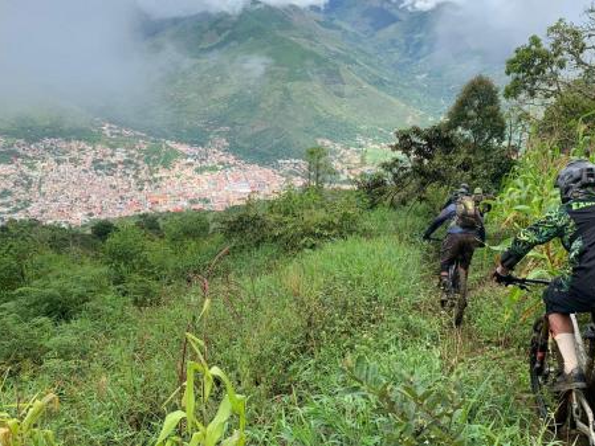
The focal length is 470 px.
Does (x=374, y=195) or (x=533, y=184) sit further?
(x=374, y=195)

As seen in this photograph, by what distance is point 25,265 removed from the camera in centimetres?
1060

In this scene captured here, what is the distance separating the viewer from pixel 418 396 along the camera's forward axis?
1913mm

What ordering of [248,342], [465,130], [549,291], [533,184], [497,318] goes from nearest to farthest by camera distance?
[549,291], [248,342], [497,318], [533,184], [465,130]

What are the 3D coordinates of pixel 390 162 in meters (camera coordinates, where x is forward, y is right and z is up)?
(13.88, 2.71, 1.78)

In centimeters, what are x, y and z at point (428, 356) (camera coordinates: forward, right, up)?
(378, 104, -107)

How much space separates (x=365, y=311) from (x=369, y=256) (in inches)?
84.6

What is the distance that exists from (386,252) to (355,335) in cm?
305

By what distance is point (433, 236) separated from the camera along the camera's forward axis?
929cm

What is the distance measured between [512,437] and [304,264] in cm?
465

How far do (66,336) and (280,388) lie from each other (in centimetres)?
365

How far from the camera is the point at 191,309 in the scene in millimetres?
5767

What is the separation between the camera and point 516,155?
12.8 m

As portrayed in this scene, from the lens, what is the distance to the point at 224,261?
35.5ft

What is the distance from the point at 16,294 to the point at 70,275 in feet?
3.91

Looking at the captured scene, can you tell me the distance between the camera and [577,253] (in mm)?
2880

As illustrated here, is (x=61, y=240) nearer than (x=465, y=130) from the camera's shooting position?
No

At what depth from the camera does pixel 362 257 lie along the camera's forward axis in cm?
700

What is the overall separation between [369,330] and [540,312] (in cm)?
179

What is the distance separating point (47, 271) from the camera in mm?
10407

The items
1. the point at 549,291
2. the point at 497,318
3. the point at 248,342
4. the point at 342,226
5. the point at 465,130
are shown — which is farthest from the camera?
the point at 465,130

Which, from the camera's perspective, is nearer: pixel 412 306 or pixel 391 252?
pixel 412 306

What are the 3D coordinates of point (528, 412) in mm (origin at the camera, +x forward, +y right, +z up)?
(3207, 1550, -1275)
